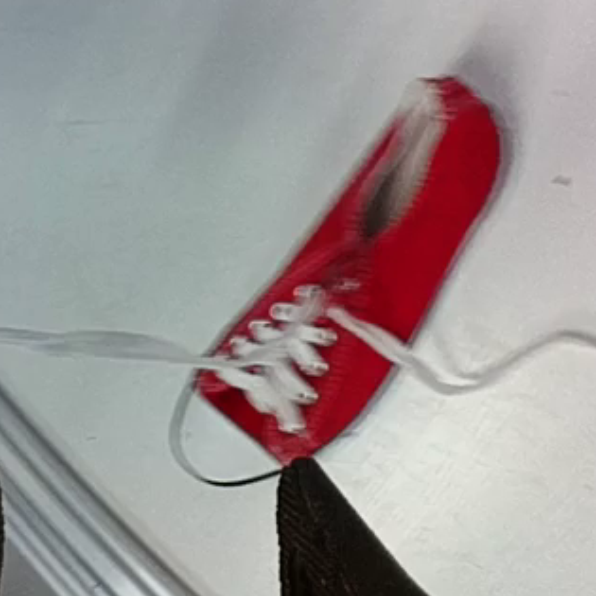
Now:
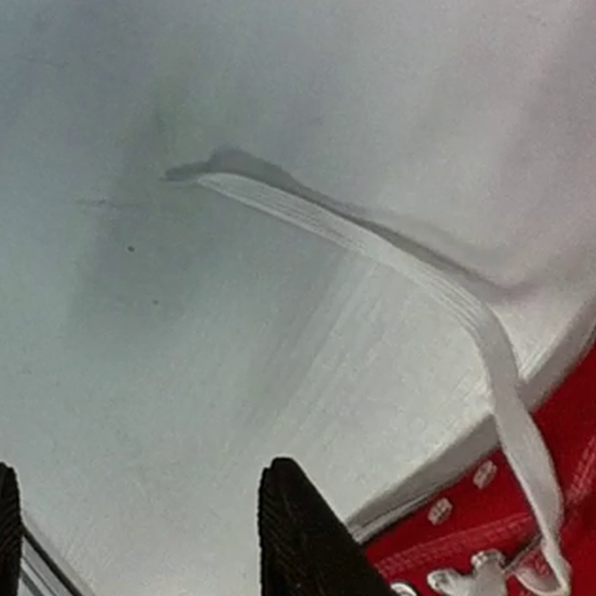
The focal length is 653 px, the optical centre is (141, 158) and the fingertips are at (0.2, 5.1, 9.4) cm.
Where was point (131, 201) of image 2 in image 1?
[107, 117]
